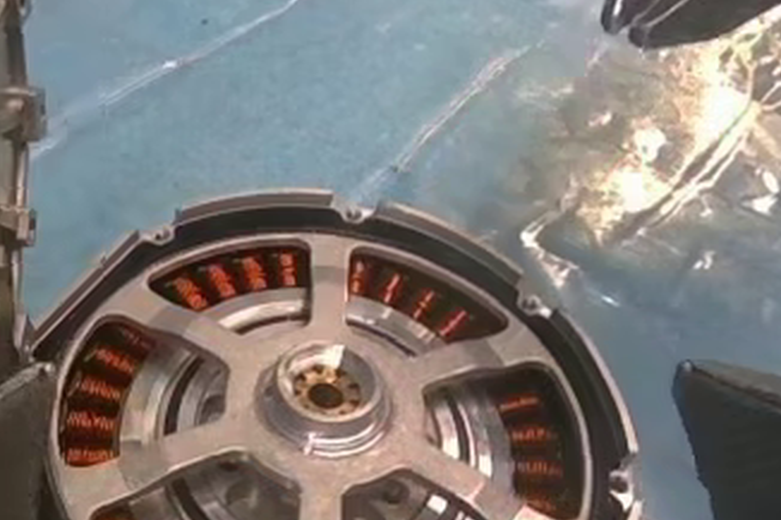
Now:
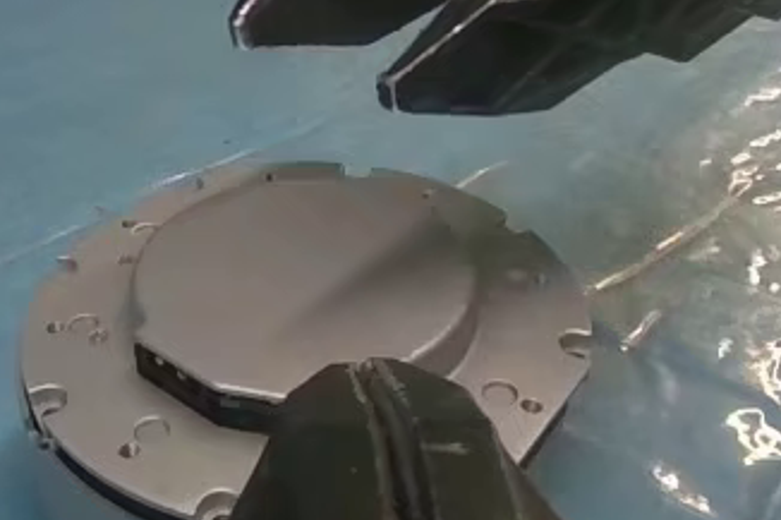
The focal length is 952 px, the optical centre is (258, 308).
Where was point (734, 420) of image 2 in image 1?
hidden
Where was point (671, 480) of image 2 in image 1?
hidden
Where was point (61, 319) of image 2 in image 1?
moved
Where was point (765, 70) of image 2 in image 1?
out of view
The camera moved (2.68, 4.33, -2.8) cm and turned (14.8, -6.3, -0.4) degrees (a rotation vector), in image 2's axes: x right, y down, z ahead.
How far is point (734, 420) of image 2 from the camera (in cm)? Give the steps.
In image 1: hidden, so can't triangulate
Depth by eye ≈ 20.0 cm
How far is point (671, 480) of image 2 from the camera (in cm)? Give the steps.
In image 1: hidden, so can't triangulate
Depth by eye ≈ 18.5 cm
